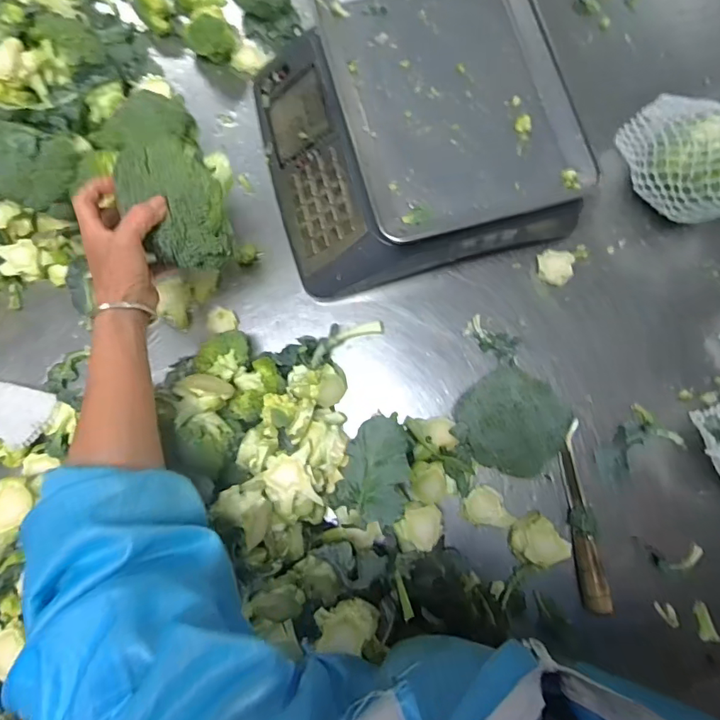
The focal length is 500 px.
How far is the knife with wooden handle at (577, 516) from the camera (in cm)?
55.2
